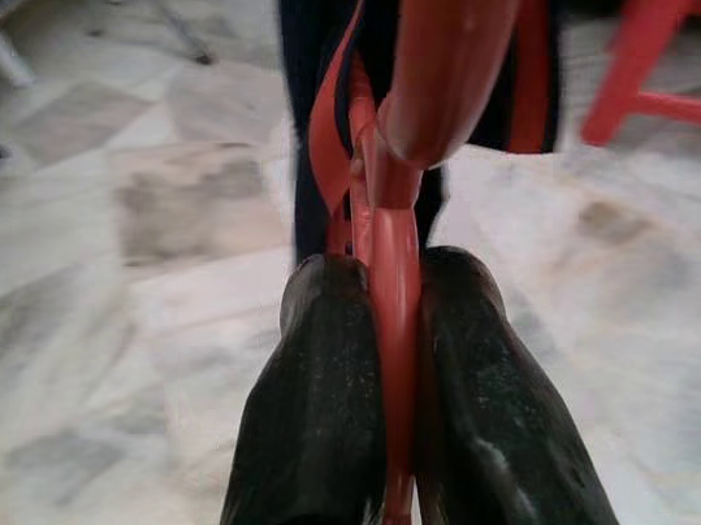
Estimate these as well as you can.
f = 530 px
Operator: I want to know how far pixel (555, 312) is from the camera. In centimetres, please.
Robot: 89 centimetres
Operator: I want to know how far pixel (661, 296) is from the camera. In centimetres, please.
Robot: 88 centimetres
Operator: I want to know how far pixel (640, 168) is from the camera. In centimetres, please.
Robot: 102 centimetres
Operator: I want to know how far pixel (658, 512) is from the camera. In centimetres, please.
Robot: 74 centimetres
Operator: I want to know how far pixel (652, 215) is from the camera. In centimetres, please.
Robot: 96 centimetres
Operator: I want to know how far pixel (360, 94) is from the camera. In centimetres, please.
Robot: 11 centimetres
